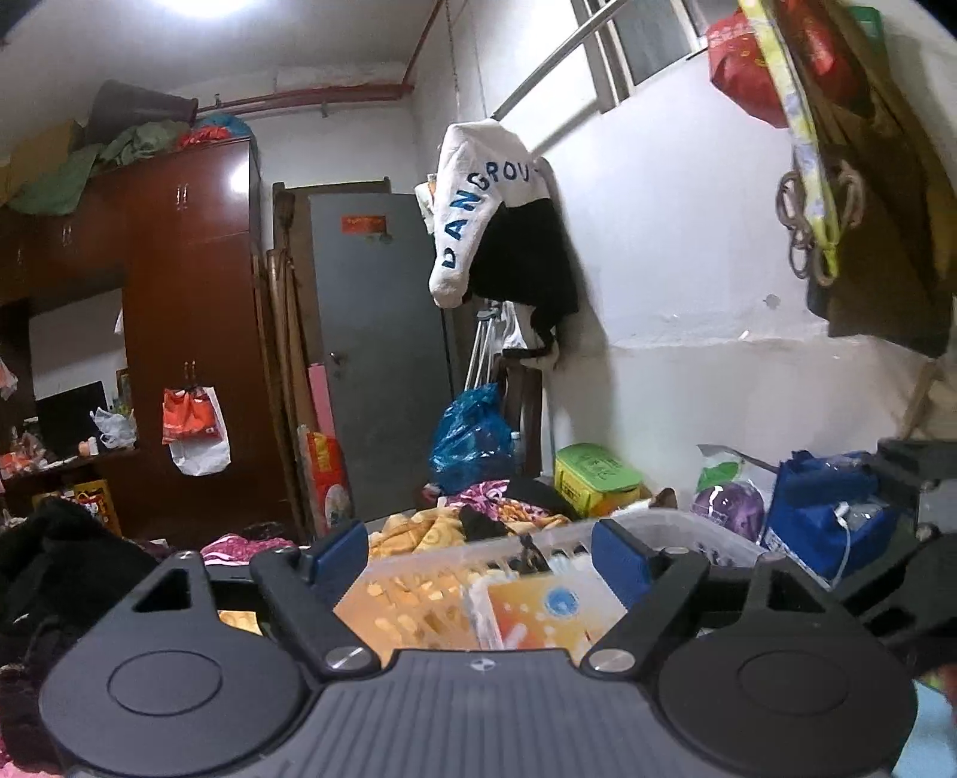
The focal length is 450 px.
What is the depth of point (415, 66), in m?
2.157
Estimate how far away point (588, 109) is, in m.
1.066
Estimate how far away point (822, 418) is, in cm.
64.9
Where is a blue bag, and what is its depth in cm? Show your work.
Position in the image: (473, 435)
Edges: (432, 450), (509, 427)
Size in the image = sqrt((509 - 432)^2 + (450 - 427)^2) = 80 px
Actual size ≈ 29.8 cm
Distance = focal length * actual size / size in the image = 450 * 29.8 / 80 = 167.6 cm
